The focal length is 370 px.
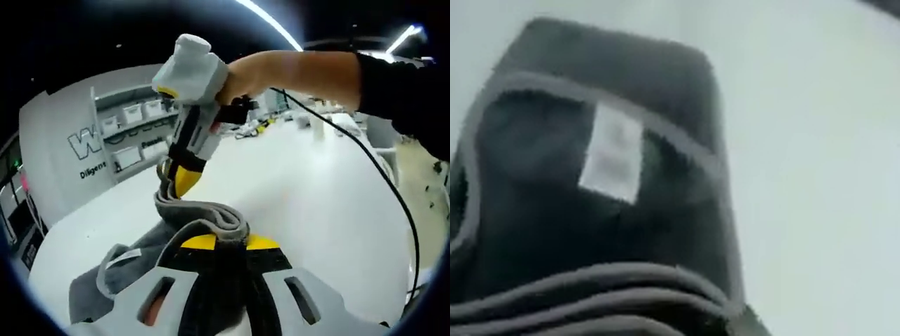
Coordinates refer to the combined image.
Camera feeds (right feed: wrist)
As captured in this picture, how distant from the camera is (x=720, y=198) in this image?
0.255 m

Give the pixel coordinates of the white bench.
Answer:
(887,218)

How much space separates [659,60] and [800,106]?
0.503 feet

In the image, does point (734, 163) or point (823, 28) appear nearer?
point (734, 163)

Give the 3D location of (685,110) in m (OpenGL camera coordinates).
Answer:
(0.008, 0.045, -0.293)

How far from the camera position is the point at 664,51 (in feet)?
1.113

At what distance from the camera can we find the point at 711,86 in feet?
1.095

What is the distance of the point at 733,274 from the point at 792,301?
48 millimetres

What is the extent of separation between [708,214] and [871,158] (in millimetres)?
214

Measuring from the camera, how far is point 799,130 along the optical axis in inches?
13.35

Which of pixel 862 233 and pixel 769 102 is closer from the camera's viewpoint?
pixel 862 233

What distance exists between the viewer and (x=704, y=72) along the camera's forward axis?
1.126 feet

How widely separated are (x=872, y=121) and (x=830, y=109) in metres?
0.065

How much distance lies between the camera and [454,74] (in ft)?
0.923

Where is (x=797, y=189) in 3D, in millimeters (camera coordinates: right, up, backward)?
(99, -17, -290)

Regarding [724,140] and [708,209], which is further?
[724,140]

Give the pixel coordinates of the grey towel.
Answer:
(575, 221)

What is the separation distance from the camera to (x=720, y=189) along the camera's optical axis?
0.260m

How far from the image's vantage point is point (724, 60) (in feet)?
1.248
